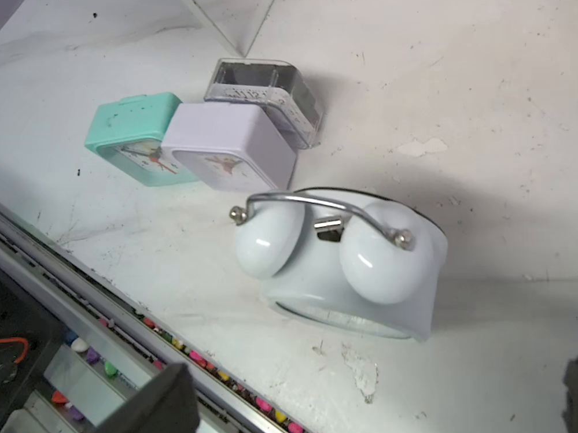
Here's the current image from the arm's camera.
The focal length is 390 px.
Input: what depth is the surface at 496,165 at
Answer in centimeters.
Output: Looks like 22.0cm.
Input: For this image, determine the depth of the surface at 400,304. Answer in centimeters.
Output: Approximately 15.0cm.
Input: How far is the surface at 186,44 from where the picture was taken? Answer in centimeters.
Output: The surface at 186,44 sits about 37.0cm away.
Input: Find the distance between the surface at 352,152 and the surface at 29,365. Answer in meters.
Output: About 0.255m, straight-line.
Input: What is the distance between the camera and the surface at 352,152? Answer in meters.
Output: The depth is 0.267m.
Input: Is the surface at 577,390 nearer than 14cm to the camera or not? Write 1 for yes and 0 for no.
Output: 1
